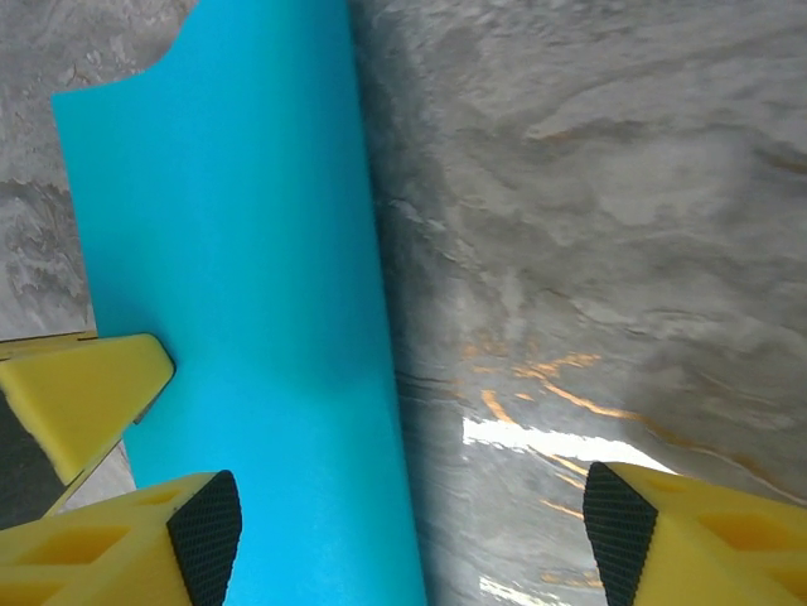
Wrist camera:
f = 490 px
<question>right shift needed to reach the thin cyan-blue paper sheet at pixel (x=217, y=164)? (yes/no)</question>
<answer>No.</answer>
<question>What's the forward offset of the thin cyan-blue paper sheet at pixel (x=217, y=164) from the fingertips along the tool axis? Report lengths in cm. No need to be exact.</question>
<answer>5cm.</answer>
